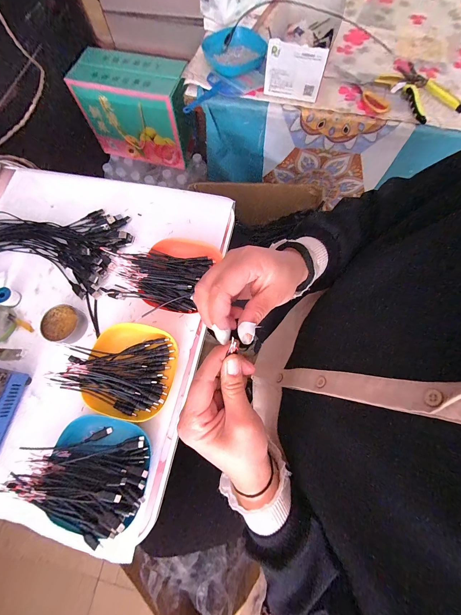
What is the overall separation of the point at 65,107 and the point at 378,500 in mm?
1155

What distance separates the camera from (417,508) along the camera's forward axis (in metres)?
0.222

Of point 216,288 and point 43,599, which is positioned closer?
point 216,288

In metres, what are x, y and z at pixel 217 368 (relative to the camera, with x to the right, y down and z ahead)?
(-0.011, 0.052, 0.213)

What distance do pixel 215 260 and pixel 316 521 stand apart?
377mm

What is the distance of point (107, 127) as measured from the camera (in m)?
0.805

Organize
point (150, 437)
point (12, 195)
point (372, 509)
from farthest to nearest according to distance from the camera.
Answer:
point (12, 195) > point (150, 437) > point (372, 509)

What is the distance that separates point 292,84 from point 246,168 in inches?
8.89

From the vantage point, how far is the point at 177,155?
0.837 meters

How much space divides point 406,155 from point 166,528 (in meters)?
0.929

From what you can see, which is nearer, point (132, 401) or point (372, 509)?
point (372, 509)

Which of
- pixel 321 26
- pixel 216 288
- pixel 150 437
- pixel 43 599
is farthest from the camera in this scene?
pixel 43 599

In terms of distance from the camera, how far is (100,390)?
0.370 m

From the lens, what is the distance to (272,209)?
2.792ft

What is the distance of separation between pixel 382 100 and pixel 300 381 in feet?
2.133

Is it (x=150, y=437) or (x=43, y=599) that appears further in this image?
(x=43, y=599)

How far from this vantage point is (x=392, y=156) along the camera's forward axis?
60.7 centimetres

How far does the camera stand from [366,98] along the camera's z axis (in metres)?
0.544

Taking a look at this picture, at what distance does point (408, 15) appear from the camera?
2.095ft

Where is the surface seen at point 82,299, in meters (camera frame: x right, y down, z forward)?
(-0.266, -0.014, 0.446)

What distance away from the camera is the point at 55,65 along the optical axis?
0.704 metres

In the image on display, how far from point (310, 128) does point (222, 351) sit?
61.2cm

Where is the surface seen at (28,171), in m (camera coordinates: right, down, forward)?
(-0.440, -0.296, 0.541)
